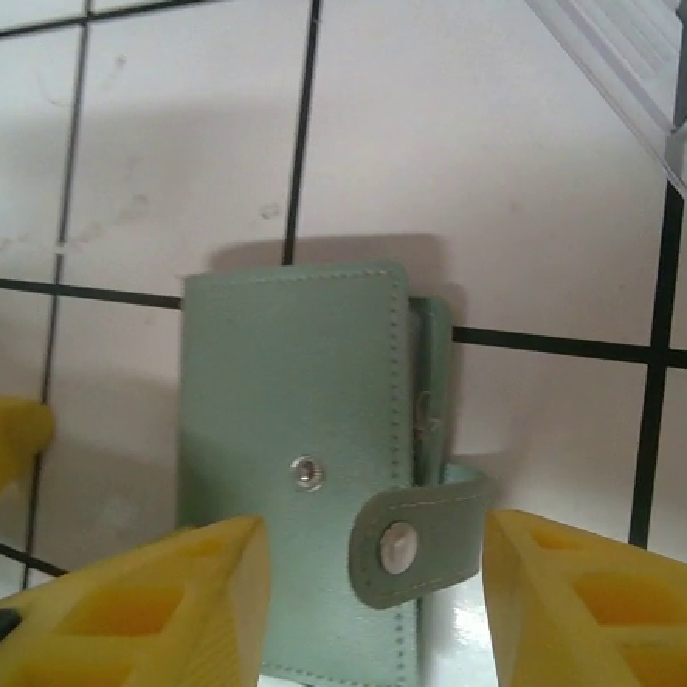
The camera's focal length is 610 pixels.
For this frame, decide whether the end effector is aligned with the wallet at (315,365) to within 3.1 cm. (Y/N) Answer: Y.
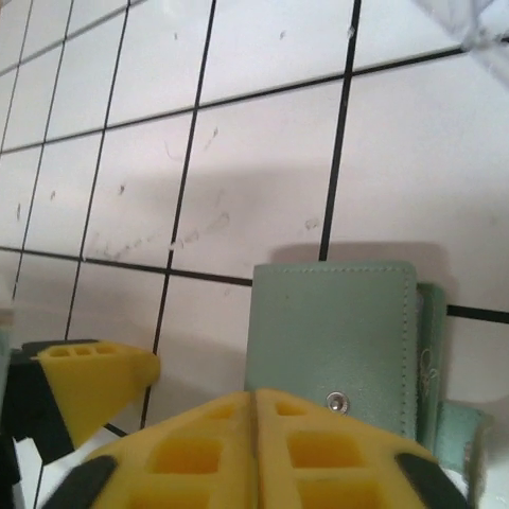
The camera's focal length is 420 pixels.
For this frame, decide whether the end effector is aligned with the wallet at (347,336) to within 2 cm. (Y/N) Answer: N.
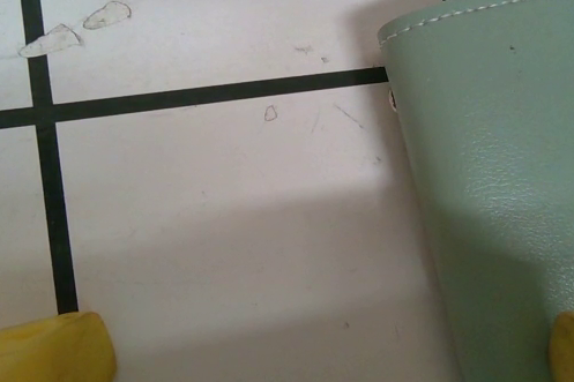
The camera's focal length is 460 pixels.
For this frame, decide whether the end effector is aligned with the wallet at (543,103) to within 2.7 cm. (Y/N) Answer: N.
